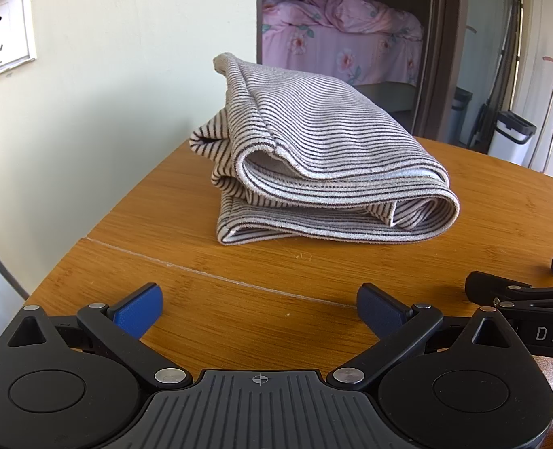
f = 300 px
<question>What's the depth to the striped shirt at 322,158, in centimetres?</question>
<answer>15.7 centimetres.</answer>
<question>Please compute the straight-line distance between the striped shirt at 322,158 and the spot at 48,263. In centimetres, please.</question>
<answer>48.3 centimetres.</answer>
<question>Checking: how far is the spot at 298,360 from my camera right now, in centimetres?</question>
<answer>12.9 centimetres.</answer>
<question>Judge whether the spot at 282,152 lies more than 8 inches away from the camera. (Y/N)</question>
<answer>N.</answer>
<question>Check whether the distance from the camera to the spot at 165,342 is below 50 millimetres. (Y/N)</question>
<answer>N.</answer>
